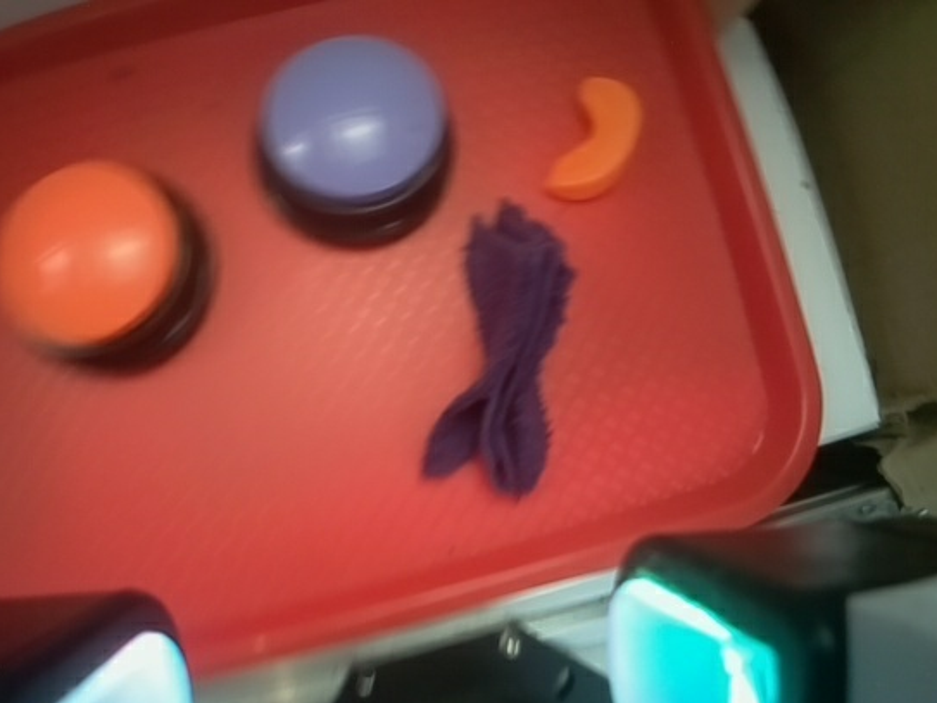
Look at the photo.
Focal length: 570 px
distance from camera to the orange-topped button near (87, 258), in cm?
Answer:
Approximately 21.5 cm.
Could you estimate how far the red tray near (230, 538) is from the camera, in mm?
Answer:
The camera is 245 mm from the red tray near (230, 538).
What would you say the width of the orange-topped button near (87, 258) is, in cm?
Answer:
Close to 7.8 cm.
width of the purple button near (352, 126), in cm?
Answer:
About 7.4 cm.
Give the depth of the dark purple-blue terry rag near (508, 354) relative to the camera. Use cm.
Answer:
Its depth is about 24.5 cm.
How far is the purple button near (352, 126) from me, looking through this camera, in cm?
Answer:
Depth: 21.7 cm.
